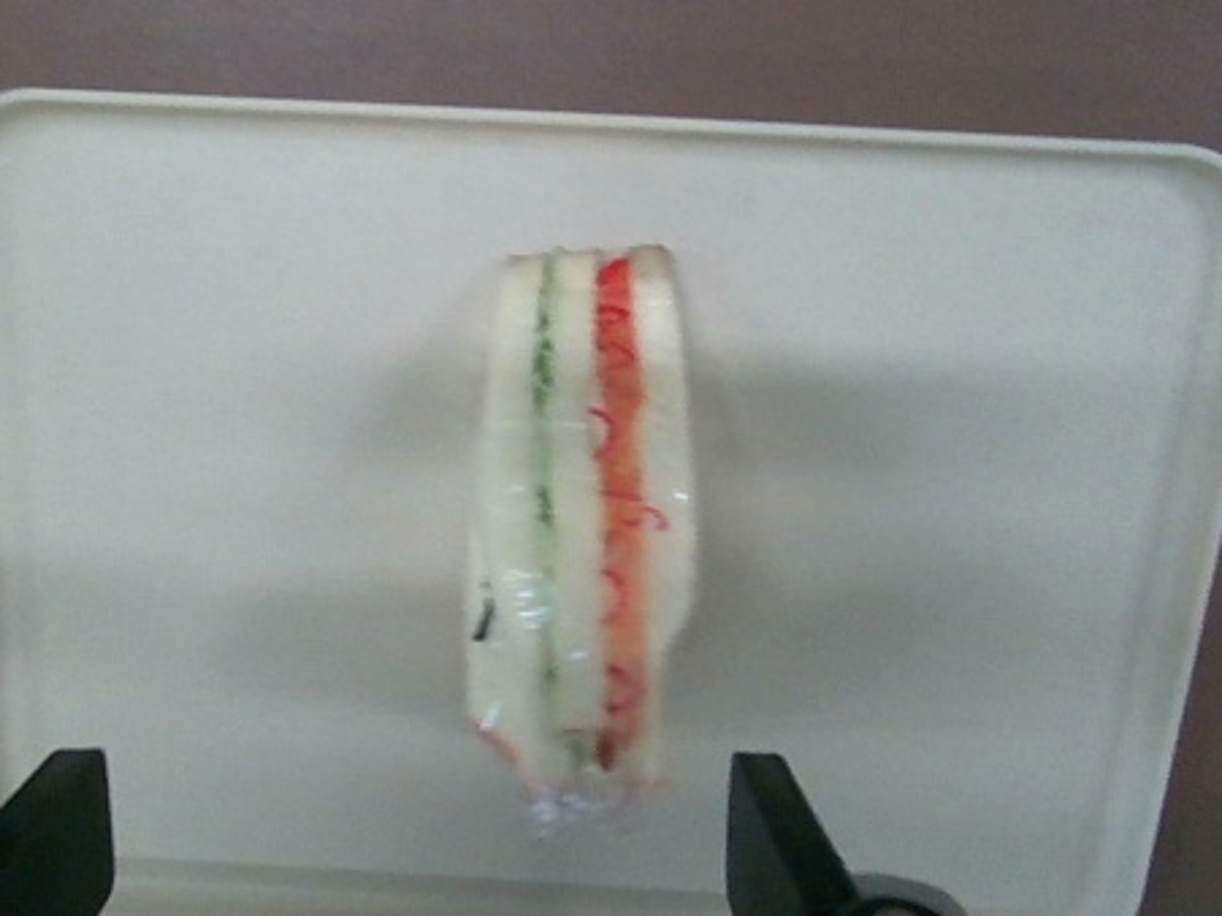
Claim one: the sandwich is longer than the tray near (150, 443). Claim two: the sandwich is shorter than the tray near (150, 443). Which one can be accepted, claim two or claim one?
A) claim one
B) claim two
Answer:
B)
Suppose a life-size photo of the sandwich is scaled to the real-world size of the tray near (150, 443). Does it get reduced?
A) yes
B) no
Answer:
B)
